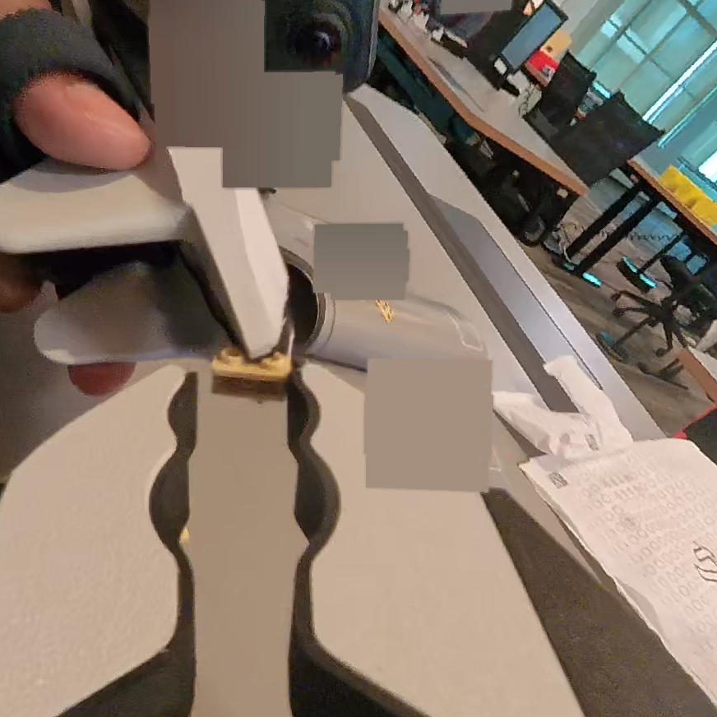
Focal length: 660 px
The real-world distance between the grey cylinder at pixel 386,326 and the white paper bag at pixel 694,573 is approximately 9.0in.
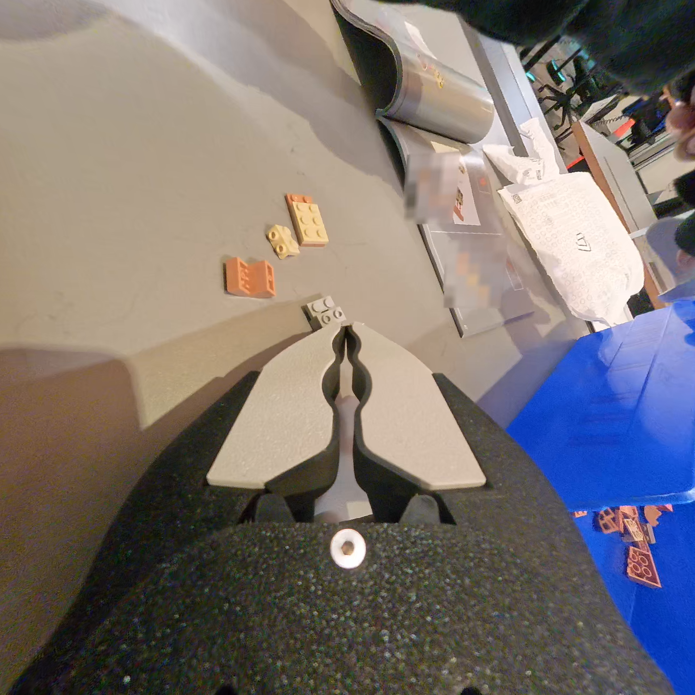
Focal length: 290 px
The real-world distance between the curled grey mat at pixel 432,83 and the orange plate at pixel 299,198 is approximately 6.6in.
